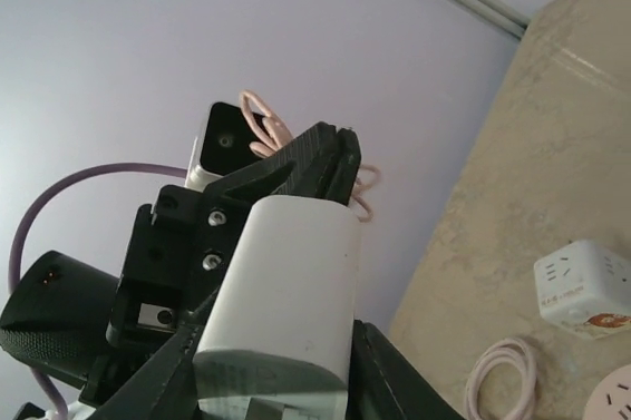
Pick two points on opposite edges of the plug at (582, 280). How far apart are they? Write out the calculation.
Actual span ≈ 8.3 cm
Edge pixels: (582, 240), (582, 337)
Span in pixels = 337 - 240 = 97 px
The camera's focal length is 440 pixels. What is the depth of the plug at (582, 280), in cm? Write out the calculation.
Distance from the camera = focal length * actual span / span in pixels = 440 * 8.3 / 97 = 37.6 cm
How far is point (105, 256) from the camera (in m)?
0.70
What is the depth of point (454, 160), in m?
0.76
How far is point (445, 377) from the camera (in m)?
0.53
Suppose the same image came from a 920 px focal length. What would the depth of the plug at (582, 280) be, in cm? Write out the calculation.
Distance from the camera = focal length * actual span / span in pixels = 920 * 8.3 / 97 = 78.7 cm
